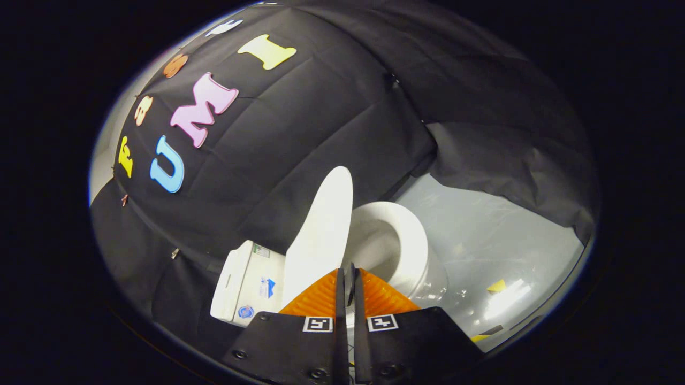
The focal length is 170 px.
Of point 362,196 and point 378,74, which has the smaller depth?
A: point 378,74
B: point 362,196
A
Estimate the camera's range to point 474,212.
A: 115.0 centimetres
B: 62.3 centimetres
B
How much distance separates the camera from point 356,136?
A: 38.8 centimetres
B: 84.2 centimetres
B
For this image, determine the depth of point 415,148.
A: 192.9 centimetres
B: 137.7 centimetres
C: 98.3 centimetres
D: 270.2 centimetres
C
Which has the larger depth value, point 255,278 or point 360,98?
A: point 360,98
B: point 255,278
A
Kindly provide the distance between point 356,136 and point 255,278.
A: 85.6 centimetres
B: 17.9 centimetres
C: 50.9 centimetres
D: 30.2 centimetres
A
